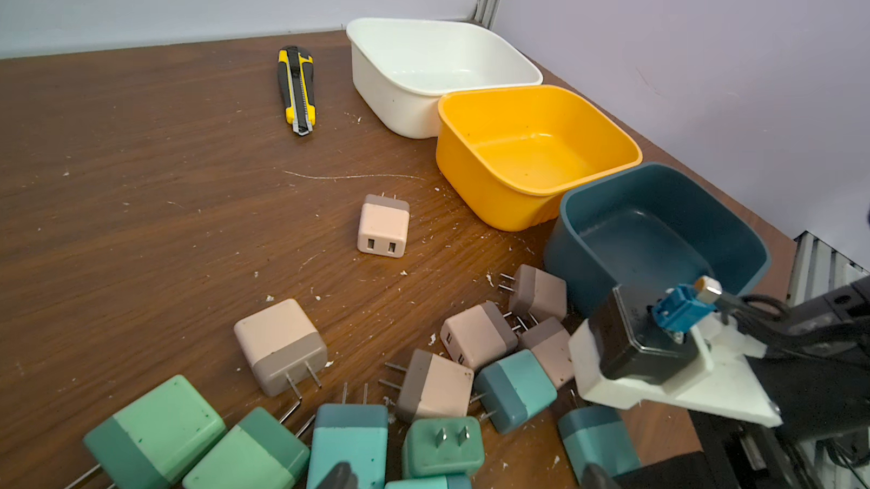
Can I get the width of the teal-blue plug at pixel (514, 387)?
5.0 centimeters
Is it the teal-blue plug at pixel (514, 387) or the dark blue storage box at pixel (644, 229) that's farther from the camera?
the dark blue storage box
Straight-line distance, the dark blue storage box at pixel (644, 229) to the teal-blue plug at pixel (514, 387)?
30.6 centimeters
